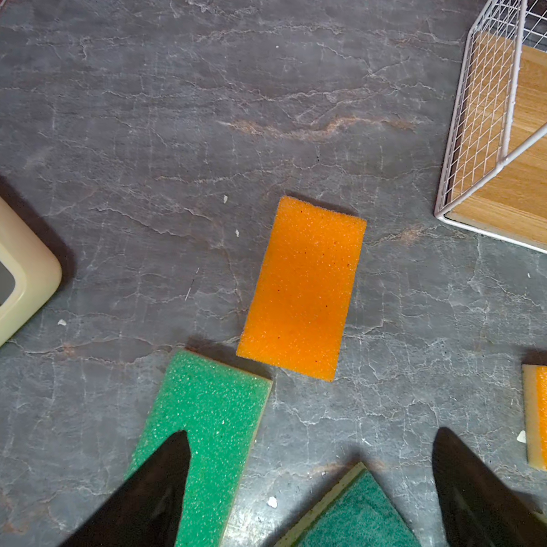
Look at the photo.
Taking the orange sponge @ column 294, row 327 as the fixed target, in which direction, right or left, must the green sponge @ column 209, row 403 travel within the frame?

right

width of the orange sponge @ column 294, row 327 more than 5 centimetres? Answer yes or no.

yes

